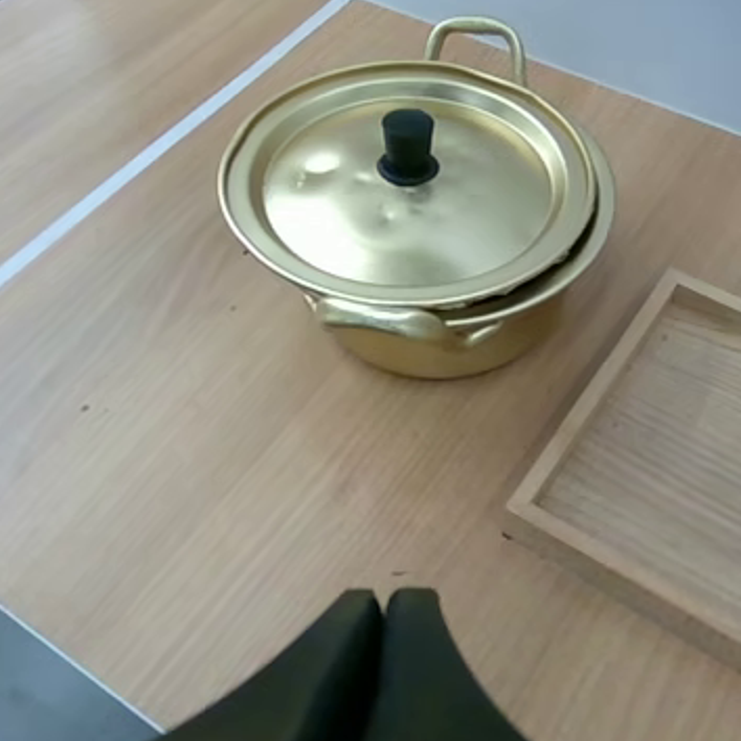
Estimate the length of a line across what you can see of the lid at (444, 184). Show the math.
Real span ≈ 17.0 cm
Opposite edges: (220, 184), (595, 184)
Apparent span = 595 − 220 = 375 px
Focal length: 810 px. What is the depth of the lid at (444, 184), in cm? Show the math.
Distance = focal length × real span ÷ apparent span = 810 × 17.0 ÷ 375 = 36.7 cm
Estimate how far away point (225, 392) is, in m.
0.399
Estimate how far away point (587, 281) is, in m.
0.438
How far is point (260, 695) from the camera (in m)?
0.081
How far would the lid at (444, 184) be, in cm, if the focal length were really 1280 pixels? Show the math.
Distance = focal length × real span ÷ apparent span = 1280 × 17.0 ÷ 375 = 58.0 cm
